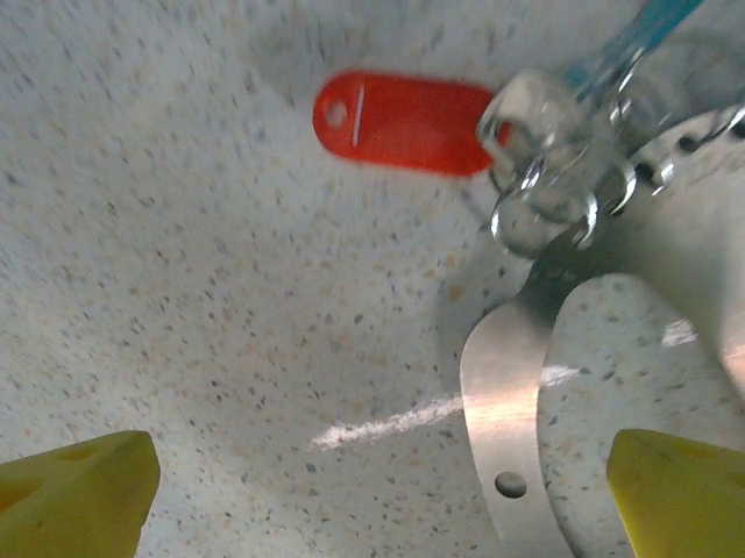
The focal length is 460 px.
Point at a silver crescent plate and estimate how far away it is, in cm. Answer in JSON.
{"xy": [679, 238], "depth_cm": 10.5}
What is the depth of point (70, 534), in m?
0.070
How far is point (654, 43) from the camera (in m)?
0.096
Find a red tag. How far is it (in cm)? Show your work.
Position in the image: (410, 122)
Opposite edges: (315, 109), (474, 131)
Size in the image = sqrt((474 - 315)^2 + (131 - 109)^2) = 161 px
Physical size: about 4.1 cm
Depth = focal length * physical size / size in the image = 460 * 4.1 / 161 = 11.7 cm
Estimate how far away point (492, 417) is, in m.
0.130
